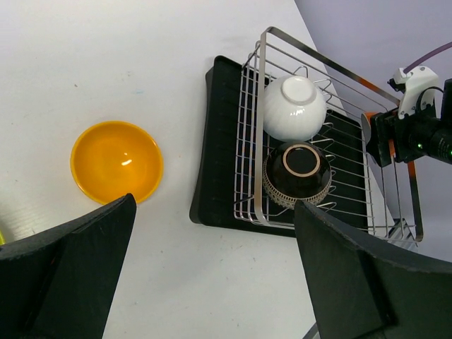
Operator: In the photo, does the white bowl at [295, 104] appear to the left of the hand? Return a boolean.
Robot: false
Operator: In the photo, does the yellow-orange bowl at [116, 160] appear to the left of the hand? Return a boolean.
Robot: true
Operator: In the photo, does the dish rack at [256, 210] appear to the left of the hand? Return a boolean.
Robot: false
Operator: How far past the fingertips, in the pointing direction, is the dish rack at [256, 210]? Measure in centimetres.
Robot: 9.9cm from the fingertips.
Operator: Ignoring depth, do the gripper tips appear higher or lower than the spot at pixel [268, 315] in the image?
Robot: In the image, the gripper tips appear higher than the spot at pixel [268, 315].
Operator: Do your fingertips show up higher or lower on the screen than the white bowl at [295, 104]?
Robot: In the picture, the fingertips appear lower than the white bowl at [295, 104].
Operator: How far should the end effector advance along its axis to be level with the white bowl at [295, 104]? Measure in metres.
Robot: Around 0.265m to go.
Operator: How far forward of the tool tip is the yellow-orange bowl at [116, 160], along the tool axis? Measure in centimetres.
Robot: Approximately 17.0cm.
